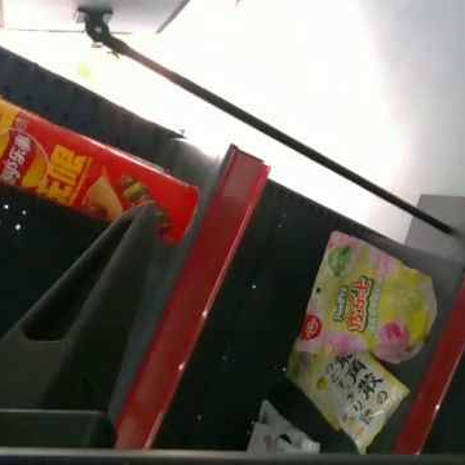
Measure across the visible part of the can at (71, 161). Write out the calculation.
Actual size ~ 6.2 cm
Opposite edges: (58, 202), (81, 135)
Size in the image = sqrt((81 - 58)**2 + (202 - 135)**2) = 71 px
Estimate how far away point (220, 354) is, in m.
0.81
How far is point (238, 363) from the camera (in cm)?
83.4
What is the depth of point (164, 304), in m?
0.41
